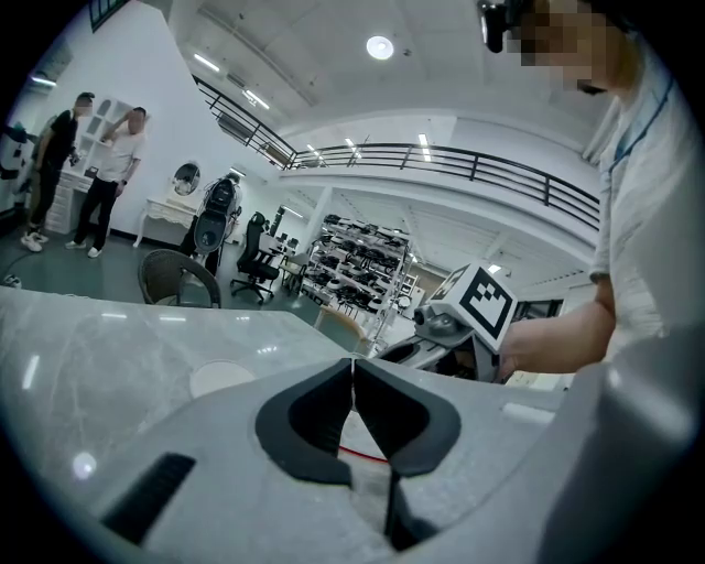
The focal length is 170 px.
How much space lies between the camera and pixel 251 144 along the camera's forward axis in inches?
143.59

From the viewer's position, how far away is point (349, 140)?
5.307m

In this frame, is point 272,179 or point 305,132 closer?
point 272,179

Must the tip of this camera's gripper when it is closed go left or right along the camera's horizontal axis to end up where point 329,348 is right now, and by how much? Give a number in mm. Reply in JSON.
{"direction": "left", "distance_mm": 81}

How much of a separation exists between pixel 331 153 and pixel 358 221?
2583 mm

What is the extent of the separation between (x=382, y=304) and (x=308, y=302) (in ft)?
4.601

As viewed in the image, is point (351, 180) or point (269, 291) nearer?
point (269, 291)

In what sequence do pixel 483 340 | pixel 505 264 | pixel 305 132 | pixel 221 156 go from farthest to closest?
1. pixel 305 132
2. pixel 505 264
3. pixel 221 156
4. pixel 483 340

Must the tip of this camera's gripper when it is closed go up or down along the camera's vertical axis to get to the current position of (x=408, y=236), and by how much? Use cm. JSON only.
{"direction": "up", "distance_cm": 73.2}

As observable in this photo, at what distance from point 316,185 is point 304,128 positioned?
3.633 metres

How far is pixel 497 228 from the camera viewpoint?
6.680 feet

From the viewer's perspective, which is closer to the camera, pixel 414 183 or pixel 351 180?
pixel 414 183

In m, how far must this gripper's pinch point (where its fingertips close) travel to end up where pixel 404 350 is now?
0.099

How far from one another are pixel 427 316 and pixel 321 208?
355.1 centimetres

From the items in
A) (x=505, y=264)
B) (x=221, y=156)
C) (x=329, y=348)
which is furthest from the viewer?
(x=505, y=264)

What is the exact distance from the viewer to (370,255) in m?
2.798

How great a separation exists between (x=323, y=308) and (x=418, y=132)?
604.8cm

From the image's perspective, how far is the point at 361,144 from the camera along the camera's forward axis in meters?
3.318

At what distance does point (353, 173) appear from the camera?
3.002 metres

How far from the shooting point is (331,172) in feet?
10.816

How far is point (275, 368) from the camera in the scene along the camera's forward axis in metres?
0.316

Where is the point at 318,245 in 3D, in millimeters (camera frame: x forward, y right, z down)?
(3387, -709, -688)

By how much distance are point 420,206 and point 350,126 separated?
185.97 inches

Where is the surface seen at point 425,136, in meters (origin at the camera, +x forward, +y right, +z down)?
(4.013, 2.276, -4.450)

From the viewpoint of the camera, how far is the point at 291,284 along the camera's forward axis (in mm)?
3081

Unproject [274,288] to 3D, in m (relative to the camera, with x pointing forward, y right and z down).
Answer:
(2.939, -1.460, 0.189)

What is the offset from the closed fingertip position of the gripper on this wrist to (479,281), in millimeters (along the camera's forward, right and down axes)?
(28, 114, -50)
